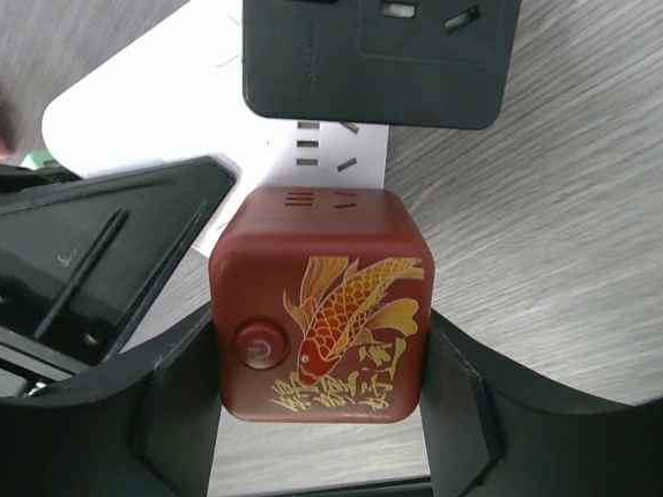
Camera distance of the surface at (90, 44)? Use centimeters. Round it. 26cm.
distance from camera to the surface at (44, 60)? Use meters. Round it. 0.28m.
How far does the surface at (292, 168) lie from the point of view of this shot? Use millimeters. 157mm.
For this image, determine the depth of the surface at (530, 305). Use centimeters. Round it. 20cm.
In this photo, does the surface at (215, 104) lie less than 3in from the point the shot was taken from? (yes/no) No.
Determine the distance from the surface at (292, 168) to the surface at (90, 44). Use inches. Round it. 7in.
